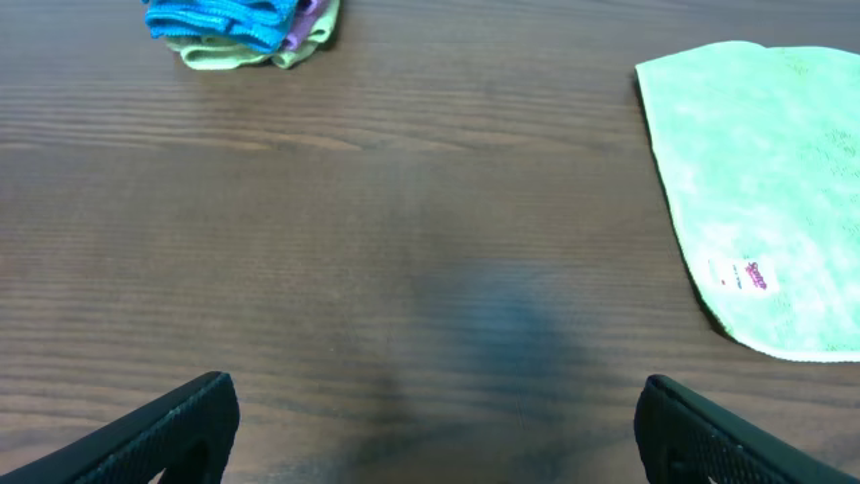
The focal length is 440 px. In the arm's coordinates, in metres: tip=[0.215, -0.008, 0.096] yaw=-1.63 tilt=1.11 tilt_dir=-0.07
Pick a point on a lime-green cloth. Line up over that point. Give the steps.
Lime-green cloth: at (754, 106)
Where the gripper would land: (422, 482)
Gap right in the picture: about 0.255 m
Gap up in the picture: about 0.264 m
Picture right, in the arm's axes = (cos(yaw), sin(yaw)) = (cos(-1.63), sin(-1.63)) = (-0.059, -0.998)
Picture up, in the arm's axes = (-sin(yaw), cos(yaw)) = (0.998, -0.059)
Move = gap right * picture right + gap up * picture up = 0.255 * (-0.059, -0.998) + 0.264 * (0.998, -0.059) = (0.248, -0.270) m
New position = tip + move = (0.215, -0.008) + (0.248, -0.270) = (0.463, -0.278) m
Distance to move = sqrt(0.248^2 + (-0.270)^2) = 0.367 m
Lined up to begin with (within 0.02 m)? 0.367 >= 0.02, so no
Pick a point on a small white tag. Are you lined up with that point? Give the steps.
Small white tag: at (745, 276)
Where the gripper would land: (422, 482)
Gap right in the picture: about 0.180 m
Gap up in the picture: about 0.105 m
Picture right, in the arm's axes = (cos(yaw), sin(yaw)) = (cos(-1.63), sin(-1.63)) = (-0.059, -0.998)
Picture up, in the arm's axes = (-sin(yaw), cos(yaw)) = (0.998, -0.059)
Move = gap right * picture right + gap up * picture up = 0.180 * (-0.059, -0.998) + 0.105 * (0.998, -0.059) = (0.094, -0.186) m
New position = tip + move = (0.215, -0.008) + (0.094, -0.186) = (0.309, -0.194) m
Distance to move = sqrt(0.094^2 + (-0.186)^2) = 0.208 m
Lined up (within 0.02 m)? 0.208 >= 0.02, so no
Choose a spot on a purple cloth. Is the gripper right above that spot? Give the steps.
Purple cloth: at (300, 34)
Where the gripper would land: (422, 482)
Gap right in the picture: about -0.106 m
Gap up in the picture: about 0.310 m
Picture right, in the arm's axes = (cos(yaw), sin(yaw)) = (cos(-1.63), sin(-1.63)) = (-0.059, -0.998)
Picture up, in the arm's axes = (-sin(yaw), cos(yaw)) = (0.998, -0.059)
Move = gap right * picture right + gap up * picture up = -0.106 * (-0.059, -0.998) + 0.310 * (0.998, -0.059) = (0.316, 0.087) m
New position = tip + move = (0.215, -0.008) + (0.316, 0.087) = (0.531, 0.079) m
Distance to move = sqrt(0.316^2 + 0.087^2) = 0.328 m
Lined up (within 0.02 m)? 0.328 >= 0.02, so no
